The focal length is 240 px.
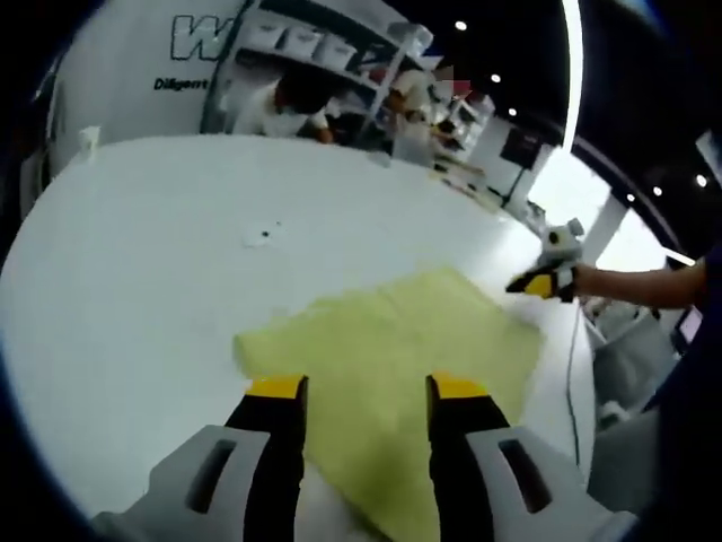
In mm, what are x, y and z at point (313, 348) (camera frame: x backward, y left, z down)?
(-207, 49, 69)

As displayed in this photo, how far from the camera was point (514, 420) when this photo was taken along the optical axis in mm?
215

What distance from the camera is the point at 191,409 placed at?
115 mm

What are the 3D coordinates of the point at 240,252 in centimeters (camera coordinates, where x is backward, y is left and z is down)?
(-26.4, 15.4, -2.5)

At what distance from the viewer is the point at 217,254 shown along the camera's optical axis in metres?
0.243

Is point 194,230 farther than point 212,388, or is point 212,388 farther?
point 194,230

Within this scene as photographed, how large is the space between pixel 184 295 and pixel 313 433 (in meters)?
0.171

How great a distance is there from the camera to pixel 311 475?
0.117 meters

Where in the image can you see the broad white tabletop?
[147, 283]

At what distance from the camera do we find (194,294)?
0.190m

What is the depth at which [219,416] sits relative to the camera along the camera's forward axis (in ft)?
0.406

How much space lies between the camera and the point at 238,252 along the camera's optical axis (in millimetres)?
262

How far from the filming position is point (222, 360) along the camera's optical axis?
159 mm

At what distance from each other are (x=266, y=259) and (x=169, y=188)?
0.858ft

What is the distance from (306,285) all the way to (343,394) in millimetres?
135

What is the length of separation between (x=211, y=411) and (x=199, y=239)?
211 millimetres

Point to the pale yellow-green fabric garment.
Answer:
[396, 350]

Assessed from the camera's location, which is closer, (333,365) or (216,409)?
(216,409)

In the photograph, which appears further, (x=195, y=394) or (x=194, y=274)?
(x=194, y=274)
